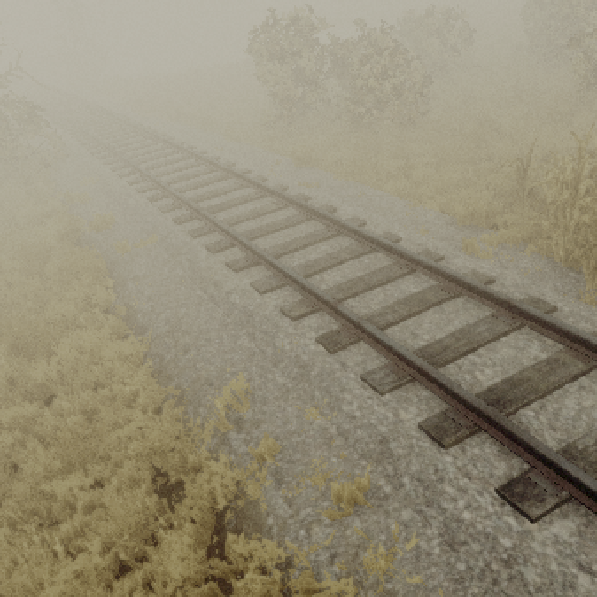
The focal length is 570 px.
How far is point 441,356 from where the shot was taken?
19.9 feet

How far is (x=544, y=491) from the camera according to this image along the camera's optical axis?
4.21 metres

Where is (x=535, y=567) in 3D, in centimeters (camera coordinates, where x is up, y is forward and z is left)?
(-192, 372, -169)

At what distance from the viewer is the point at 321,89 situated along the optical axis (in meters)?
18.5

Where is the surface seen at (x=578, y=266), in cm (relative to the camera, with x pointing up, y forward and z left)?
(40, 763, -381)

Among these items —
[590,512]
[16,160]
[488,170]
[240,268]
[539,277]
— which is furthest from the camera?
[16,160]

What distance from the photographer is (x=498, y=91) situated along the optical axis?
18735mm

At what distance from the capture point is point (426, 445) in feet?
16.3

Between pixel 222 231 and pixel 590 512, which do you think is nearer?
pixel 590 512

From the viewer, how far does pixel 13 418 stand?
7.02 m

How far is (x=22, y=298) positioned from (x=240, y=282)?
442cm

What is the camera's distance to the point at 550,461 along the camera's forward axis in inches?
168

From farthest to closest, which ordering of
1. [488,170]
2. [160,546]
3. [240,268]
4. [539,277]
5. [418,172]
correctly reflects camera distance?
[418,172], [488,170], [240,268], [539,277], [160,546]

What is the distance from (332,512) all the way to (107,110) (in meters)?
26.8

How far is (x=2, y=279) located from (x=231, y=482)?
776 centimetres

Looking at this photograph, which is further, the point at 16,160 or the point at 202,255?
the point at 16,160

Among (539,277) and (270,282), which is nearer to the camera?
(539,277)

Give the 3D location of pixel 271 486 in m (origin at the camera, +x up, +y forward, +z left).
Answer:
(-1.78, 5.15, 0.25)

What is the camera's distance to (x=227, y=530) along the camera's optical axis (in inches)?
205

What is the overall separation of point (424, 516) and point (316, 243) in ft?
19.3

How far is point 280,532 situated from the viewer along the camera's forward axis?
472cm

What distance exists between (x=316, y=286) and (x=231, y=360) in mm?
1830
